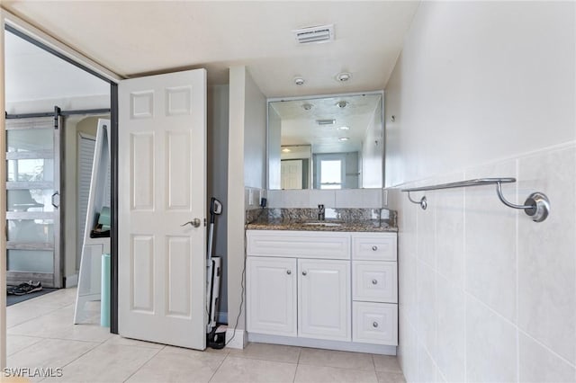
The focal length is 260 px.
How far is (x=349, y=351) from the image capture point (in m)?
2.05

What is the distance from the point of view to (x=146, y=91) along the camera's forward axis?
7.36 ft

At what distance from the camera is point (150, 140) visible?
2.23 meters

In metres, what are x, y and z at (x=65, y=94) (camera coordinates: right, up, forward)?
(-2.74, 1.19, 3.22)

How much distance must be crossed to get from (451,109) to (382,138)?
59.6 inches

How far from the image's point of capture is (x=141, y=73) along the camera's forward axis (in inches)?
91.7

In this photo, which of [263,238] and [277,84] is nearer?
[263,238]

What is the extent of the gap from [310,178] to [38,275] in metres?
3.82

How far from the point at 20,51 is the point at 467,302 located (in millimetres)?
3583

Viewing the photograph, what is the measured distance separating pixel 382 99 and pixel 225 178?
5.67 feet

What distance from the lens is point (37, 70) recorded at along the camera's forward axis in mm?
2602

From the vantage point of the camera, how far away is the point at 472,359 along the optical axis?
0.90 m

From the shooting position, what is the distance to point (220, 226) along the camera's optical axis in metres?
2.55

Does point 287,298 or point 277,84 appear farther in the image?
point 277,84

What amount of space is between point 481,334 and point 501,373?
0.37 ft

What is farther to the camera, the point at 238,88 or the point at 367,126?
the point at 367,126

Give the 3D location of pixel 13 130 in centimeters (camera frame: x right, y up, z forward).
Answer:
(-377, 83, 359)

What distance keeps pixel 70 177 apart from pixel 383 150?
13.0ft

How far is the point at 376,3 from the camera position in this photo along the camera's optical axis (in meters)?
1.46

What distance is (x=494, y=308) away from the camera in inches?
31.0

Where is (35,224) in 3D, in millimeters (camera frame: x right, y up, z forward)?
(-3407, -443, 3537)
